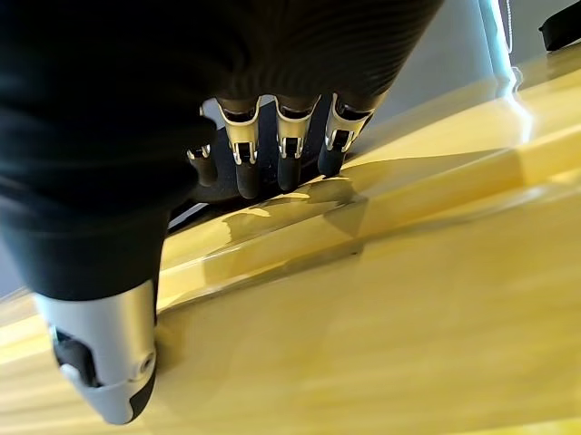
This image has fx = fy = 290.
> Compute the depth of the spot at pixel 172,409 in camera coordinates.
Approximately 9.7 cm.
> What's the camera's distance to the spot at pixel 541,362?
Approximately 6.7 cm.
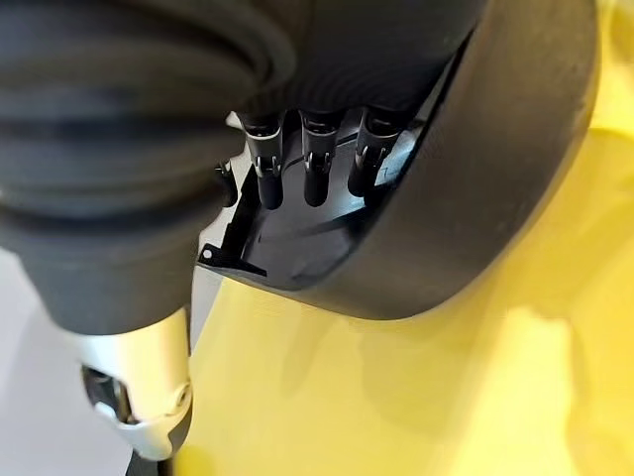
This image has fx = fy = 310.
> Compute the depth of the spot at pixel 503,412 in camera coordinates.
Approximately 13.9 cm.
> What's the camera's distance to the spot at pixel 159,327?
Approximately 6.9 cm.
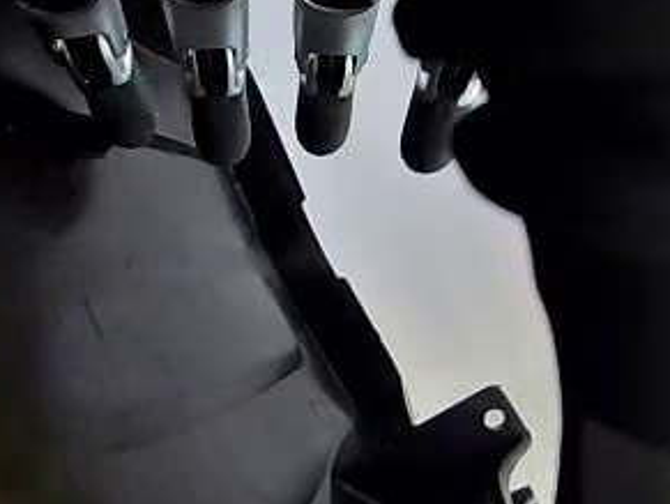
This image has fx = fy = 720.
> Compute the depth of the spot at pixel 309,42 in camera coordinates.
Approximately 15.6 cm.
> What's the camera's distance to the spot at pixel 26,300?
Approximately 11.0 cm.
